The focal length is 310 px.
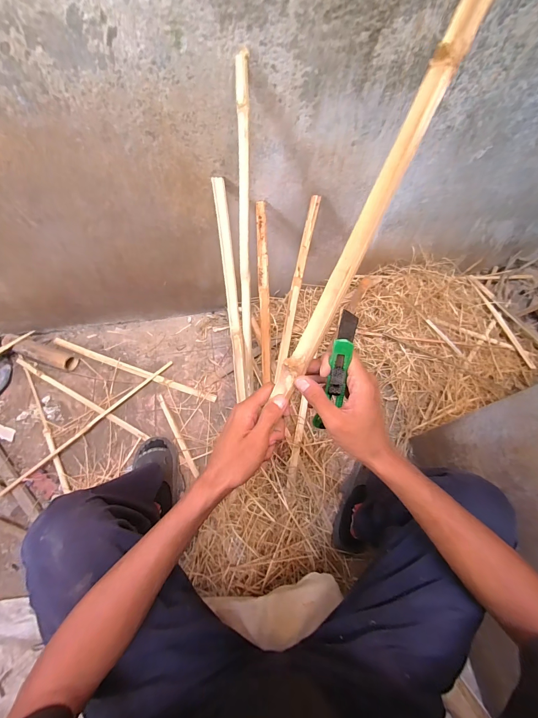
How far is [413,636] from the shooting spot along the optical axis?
16.50 inches

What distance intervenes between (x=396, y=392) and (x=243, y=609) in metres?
0.712

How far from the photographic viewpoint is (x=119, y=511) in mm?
477

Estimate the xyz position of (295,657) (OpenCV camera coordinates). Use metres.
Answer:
(0.040, 0.450, 0.479)

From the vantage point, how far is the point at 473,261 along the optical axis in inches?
43.71

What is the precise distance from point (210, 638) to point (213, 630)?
0.013 m

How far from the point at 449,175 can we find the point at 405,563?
0.887 metres

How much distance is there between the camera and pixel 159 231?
32.26 inches

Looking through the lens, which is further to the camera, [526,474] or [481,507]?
[526,474]

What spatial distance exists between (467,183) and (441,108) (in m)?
0.269

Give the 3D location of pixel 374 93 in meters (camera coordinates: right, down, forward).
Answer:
(0.209, -0.528, 0.603)

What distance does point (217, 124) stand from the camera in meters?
0.604

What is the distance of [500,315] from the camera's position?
1076 mm

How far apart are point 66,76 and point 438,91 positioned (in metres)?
0.578

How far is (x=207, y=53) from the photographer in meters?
0.508

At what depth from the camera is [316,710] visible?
0.385m

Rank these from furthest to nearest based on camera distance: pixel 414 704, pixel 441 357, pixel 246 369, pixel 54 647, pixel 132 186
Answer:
1. pixel 441 357
2. pixel 246 369
3. pixel 132 186
4. pixel 414 704
5. pixel 54 647

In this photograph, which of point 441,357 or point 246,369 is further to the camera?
point 441,357

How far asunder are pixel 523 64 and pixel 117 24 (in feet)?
2.437

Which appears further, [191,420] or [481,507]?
[191,420]

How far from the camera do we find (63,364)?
1054 mm

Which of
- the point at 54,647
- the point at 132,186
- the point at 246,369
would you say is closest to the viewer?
the point at 54,647

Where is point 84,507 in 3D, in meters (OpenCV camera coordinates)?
(-0.247, 0.199, 0.426)
